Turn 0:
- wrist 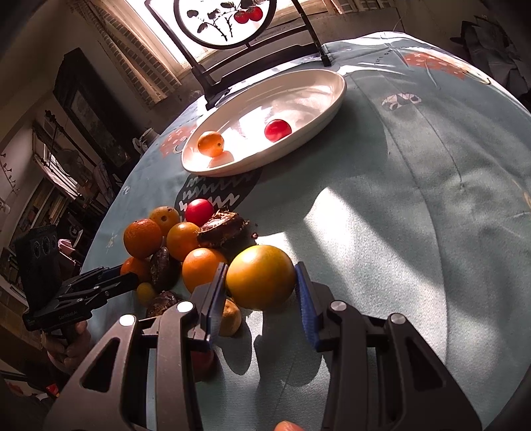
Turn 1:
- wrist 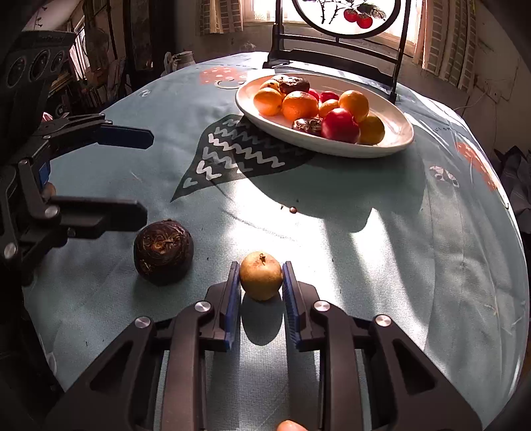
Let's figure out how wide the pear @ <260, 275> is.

2.3 cm

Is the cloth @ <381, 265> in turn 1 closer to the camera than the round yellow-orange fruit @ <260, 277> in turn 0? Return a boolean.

false

